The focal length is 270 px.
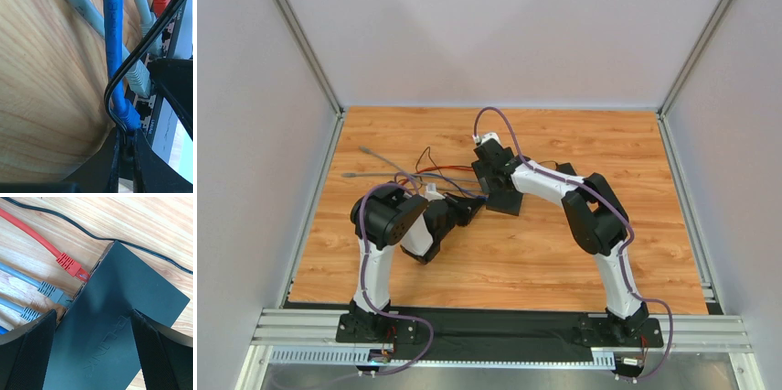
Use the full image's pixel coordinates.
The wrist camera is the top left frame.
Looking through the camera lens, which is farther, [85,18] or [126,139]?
[126,139]

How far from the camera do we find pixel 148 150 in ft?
0.36

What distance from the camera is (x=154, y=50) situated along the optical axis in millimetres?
170

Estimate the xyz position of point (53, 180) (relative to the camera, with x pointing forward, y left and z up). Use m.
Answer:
(0.108, 0.017, -0.034)

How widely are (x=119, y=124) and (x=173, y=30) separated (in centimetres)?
8.7

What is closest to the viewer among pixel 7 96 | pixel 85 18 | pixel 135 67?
pixel 7 96

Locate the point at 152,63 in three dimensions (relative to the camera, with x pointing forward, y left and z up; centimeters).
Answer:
(15.8, -3.4, 2.0)

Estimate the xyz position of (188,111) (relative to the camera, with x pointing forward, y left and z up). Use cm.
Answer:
(14.8, -5.3, -0.9)

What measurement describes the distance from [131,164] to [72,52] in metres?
0.07

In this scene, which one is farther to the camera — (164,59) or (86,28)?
(164,59)

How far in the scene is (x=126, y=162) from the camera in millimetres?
146

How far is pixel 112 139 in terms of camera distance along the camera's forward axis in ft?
0.42

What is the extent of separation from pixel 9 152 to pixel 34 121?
0.01 metres

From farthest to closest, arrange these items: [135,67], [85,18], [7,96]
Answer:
[135,67] > [85,18] > [7,96]

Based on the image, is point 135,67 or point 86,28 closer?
point 86,28

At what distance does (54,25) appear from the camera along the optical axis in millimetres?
93

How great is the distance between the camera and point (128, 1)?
0.15 metres

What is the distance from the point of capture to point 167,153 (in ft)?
0.70

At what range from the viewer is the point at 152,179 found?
3.17 inches

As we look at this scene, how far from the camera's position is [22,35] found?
80 mm

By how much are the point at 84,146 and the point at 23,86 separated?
0.183 ft

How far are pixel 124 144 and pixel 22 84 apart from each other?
79mm
